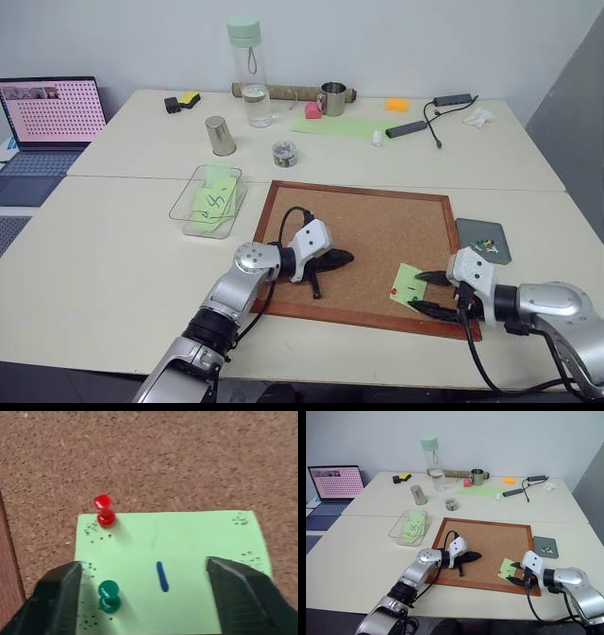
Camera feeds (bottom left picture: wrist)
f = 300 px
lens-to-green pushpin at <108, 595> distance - 10.0cm.
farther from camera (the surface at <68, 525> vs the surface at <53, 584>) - The surface at <68, 525>.
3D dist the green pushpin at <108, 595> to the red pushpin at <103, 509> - 3.2cm.
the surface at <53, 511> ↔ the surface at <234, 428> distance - 9.7cm.
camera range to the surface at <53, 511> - 12.4cm.
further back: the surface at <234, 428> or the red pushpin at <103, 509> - The surface at <234, 428>.
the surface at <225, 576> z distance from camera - 10.3cm.
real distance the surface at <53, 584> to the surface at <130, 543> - 4.3cm.
